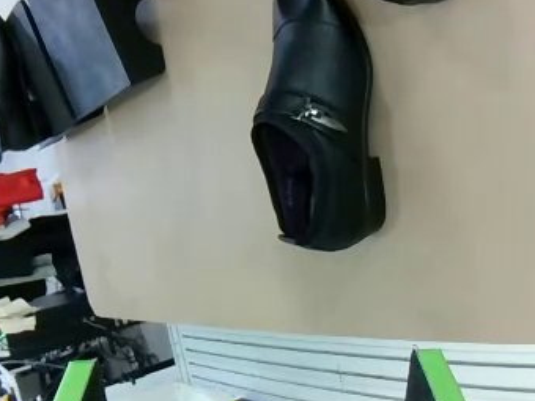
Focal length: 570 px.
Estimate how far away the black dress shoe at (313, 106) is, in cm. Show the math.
Real size ≈ 10.0 cm
Endpoints: (257, 112), (368, 101)
Size in pixels = √((368 - 257)² + (112 - 101)²) = 112 px
Depth = focal length · real size / size in pixels = 570 · 10.0 / 112 = 50.9 cm
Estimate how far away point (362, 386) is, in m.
0.783
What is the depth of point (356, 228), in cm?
49.8
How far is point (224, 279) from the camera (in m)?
0.760
